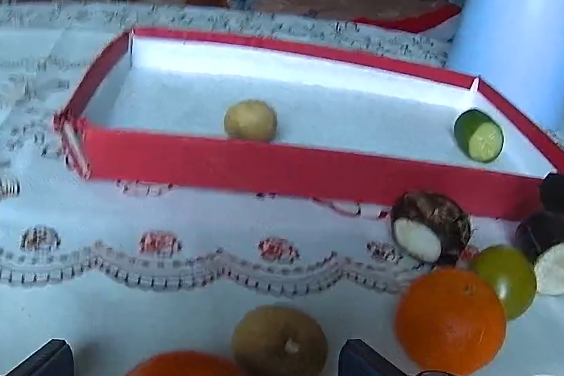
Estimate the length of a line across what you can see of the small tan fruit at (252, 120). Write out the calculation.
Actual size ≈ 3.1 cm
Endpoints: (223, 120), (276, 120)
Size in the image = 276 - 223 = 53 px
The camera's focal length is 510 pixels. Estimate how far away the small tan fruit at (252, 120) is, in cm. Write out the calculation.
Distance from the camera = focal length · actual size / size in the image = 510 · 3.1 / 53 = 29.8 cm
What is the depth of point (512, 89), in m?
0.432
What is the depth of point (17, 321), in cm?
17.8
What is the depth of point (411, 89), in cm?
41.5
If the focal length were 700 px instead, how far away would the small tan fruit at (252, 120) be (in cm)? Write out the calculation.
Distance from the camera = focal length · actual size / size in the image = 700 · 3.1 / 53 = 40.9 cm
